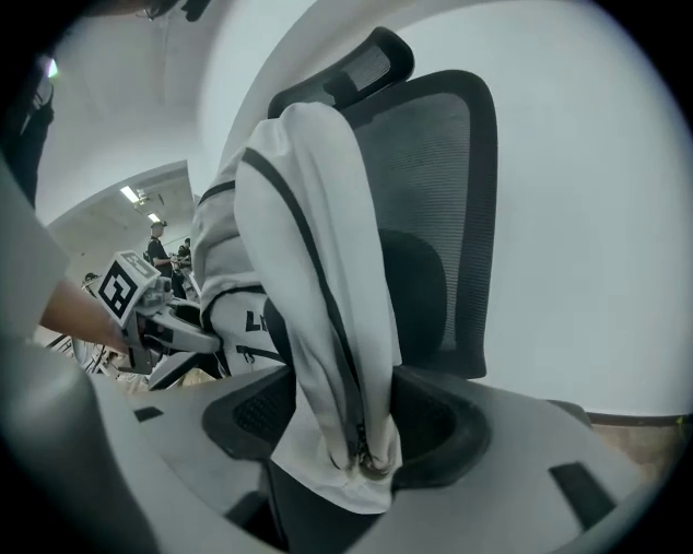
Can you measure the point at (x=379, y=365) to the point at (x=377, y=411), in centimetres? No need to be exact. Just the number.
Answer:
3
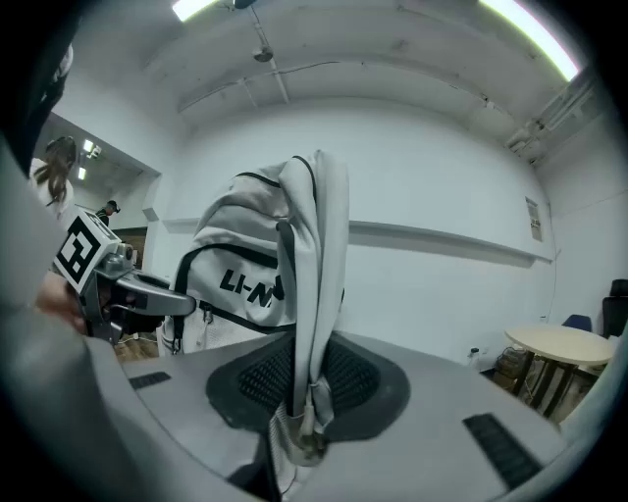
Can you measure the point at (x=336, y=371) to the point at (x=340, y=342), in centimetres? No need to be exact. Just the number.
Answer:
2
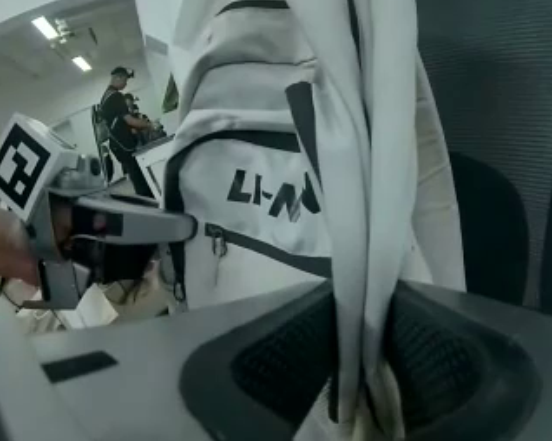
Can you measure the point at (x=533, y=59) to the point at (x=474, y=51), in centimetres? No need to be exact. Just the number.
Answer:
6
